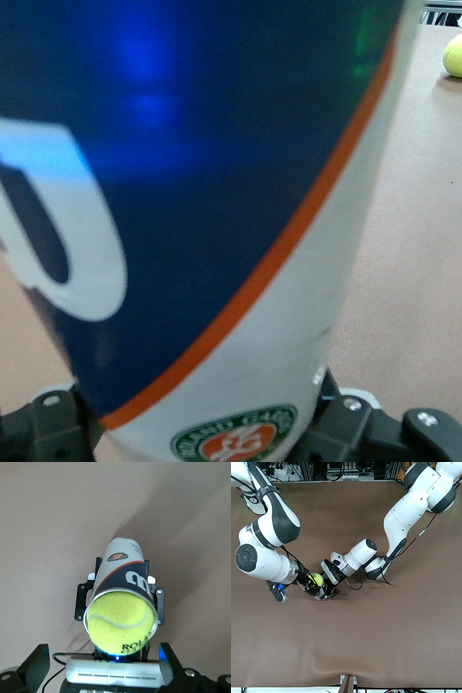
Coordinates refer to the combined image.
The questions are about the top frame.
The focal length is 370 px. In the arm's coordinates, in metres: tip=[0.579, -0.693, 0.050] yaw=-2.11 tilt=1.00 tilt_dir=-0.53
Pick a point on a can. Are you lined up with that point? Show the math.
Can: at (215, 222)
Where the gripper would land, going straight down: (219, 433)
Offset right in the image: about 0.010 m
Offset up in the image: about -0.054 m, after correcting for the viewing angle (in raw pixels, the point is above the landing spot)
Image right, in the arm's axes = (cos(yaw), sin(yaw)) = (cos(-2.11), sin(-2.11)) = (-0.513, -0.858)
Image up, in the arm's axes = (-sin(yaw), cos(yaw)) = (0.858, -0.513)
Move = offset right * image right + offset up * image up = 0.010 * (-0.513, -0.858) + (-0.054) * (0.858, -0.513) = (-0.051, 0.019) m
New position = tip + move = (0.579, -0.693) + (-0.051, 0.019) = (0.528, -0.674) m
Distance to move = sqrt((-0.051)^2 + 0.019^2) = 0.054 m
Lined up (within 0.02 m)? 0.054 >= 0.02, so no
